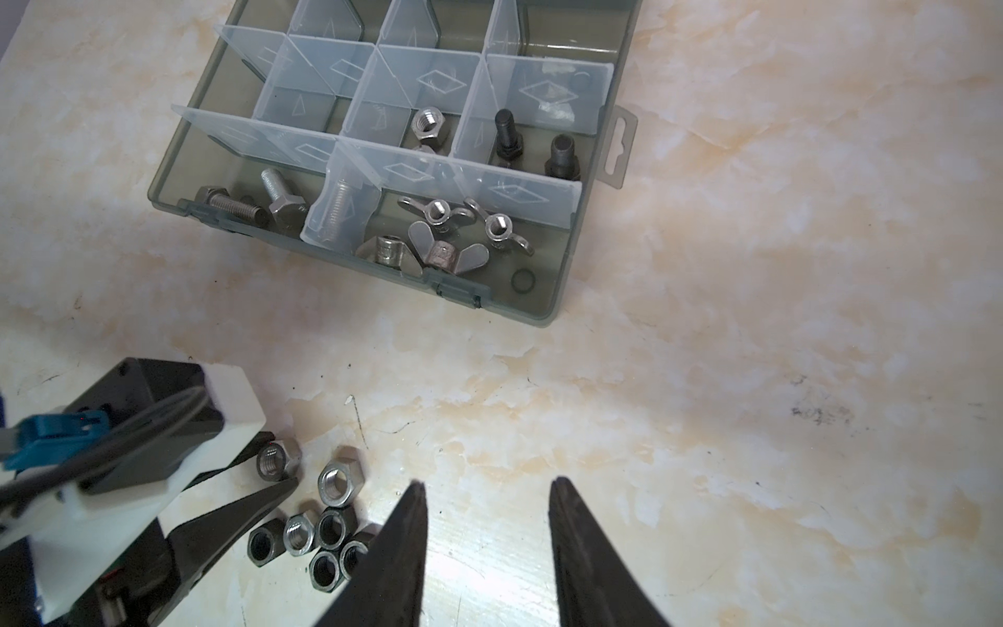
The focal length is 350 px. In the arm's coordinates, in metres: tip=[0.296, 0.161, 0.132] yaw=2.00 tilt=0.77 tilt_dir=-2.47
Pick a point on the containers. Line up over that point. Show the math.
Containers: pixel (380, 92)
Going straight down, the gripper lands at: (532, 447)
Error right in the picture ~ -0.085 m
Error up in the picture ~ 0.208 m
Picture right, in the arm's axes = (cos(yaw), sin(yaw)) = (cos(2.00), sin(2.00)) = (-0.416, 0.909)
Picture up, in the arm's axes = (-sin(yaw), cos(yaw)) = (-0.909, -0.416)
Move = error right * picture right + error up * picture up = -0.085 * (-0.416, 0.909) + 0.208 * (-0.909, -0.416) = (-0.154, -0.164) m
Goal = tip + move = (0.296, 0.161) + (-0.154, -0.164) = (0.142, -0.003) m
Length of the move = sqrt((-0.154)**2 + (-0.164)**2) = 0.225 m
Already lined up (within 0.02 m)? 0.225 >= 0.02, so no
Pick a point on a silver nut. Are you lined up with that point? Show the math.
Silver nut: pixel (428, 124)
Going straight down, the gripper lands at: (532, 447)
Error right in the picture ~ -0.066 m
Error up in the picture ~ 0.211 m
Picture right, in the arm's axes = (cos(yaw), sin(yaw)) = (cos(2.00), sin(2.00)) = (-0.416, 0.909)
Picture up, in the arm's axes = (-sin(yaw), cos(yaw)) = (-0.909, -0.416)
Move = error right * picture right + error up * picture up = -0.066 * (-0.416, 0.909) + 0.211 * (-0.909, -0.416) = (-0.164, -0.148) m
Goal = tip + move = (0.296, 0.161) + (-0.164, -0.148) = (0.132, 0.013) m
Length of the move = sqrt((-0.164)**2 + (-0.148)**2) = 0.221 m
Lined up (within 0.02 m)? 0.221 >= 0.02, so no
